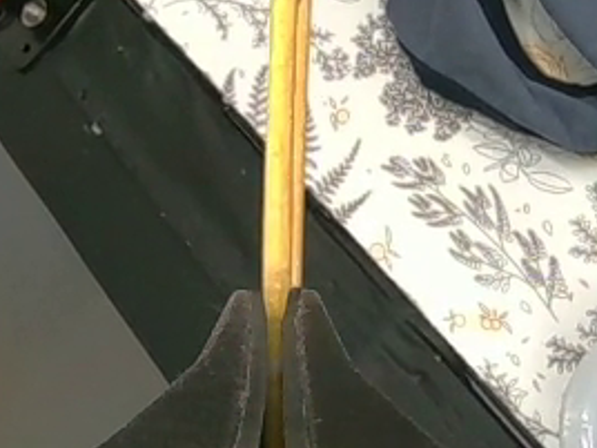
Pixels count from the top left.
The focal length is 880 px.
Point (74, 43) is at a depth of 53.9 cm.
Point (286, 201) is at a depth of 15.9 cm.
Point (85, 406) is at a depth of 48.6 cm.
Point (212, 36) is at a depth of 49.2 cm.
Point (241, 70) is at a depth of 48.0 cm.
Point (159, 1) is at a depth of 51.5 cm.
